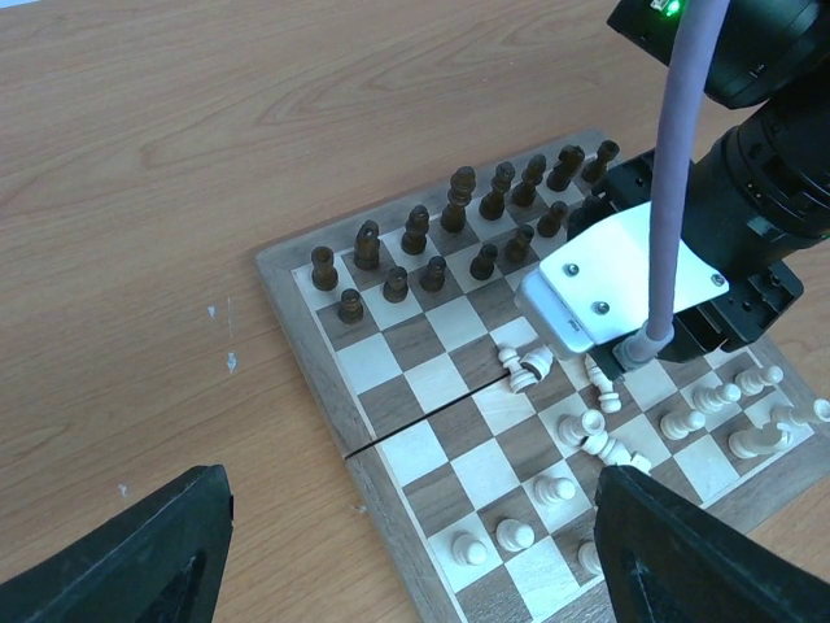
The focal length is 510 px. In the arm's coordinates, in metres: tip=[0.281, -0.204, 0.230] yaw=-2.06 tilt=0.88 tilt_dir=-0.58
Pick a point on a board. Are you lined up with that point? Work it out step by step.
Board: pixel (445, 451)
Spot straight below the gripper: (372, 532)
Offset right in the picture ≈ 0.041 m
Offset up in the picture ≈ 0.043 m
Picture right, in the arm's axes = (cos(yaw), sin(yaw)) = (cos(-2.06), sin(-2.06)) = (-0.470, -0.883)
Picture up, in the arm's axes = (-sin(yaw), cos(yaw)) = (0.883, -0.470)
Move = offset right × picture right + offset up × picture up = 0.041 × (-0.470, -0.883) + 0.043 × (0.883, -0.470) = (0.019, -0.056) m
Goal = tip + move = (0.281, -0.204) + (0.019, -0.056) = (0.300, -0.260) m
Distance to move = √(0.019² + (-0.056)²) = 0.059 m
Lined up (within 0.02 m)? 0.059 ≥ 0.02, so no
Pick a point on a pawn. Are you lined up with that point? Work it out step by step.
Pawn: pixel (483, 265)
Spot straight below the gripper: (372, 532)
Offset right in the picture ≈ 0.064 m
Offset up in the picture ≈ 0.156 m
Picture right, in the arm's axes = (cos(yaw), sin(yaw)) = (cos(-2.06), sin(-2.06)) = (-0.470, -0.883)
Picture up, in the arm's axes = (-sin(yaw), cos(yaw)) = (0.883, -0.470)
Move = offset right × picture right + offset up × picture up = 0.064 × (-0.470, -0.883) + 0.156 × (0.883, -0.470) = (0.108, -0.130) m
Goal = tip + move = (0.281, -0.204) + (0.108, -0.130) = (0.389, -0.334) m
Distance to move = √(0.108² + (-0.130)²) = 0.169 m
Lined up (within 0.02 m)? 0.169 ≥ 0.02, so no
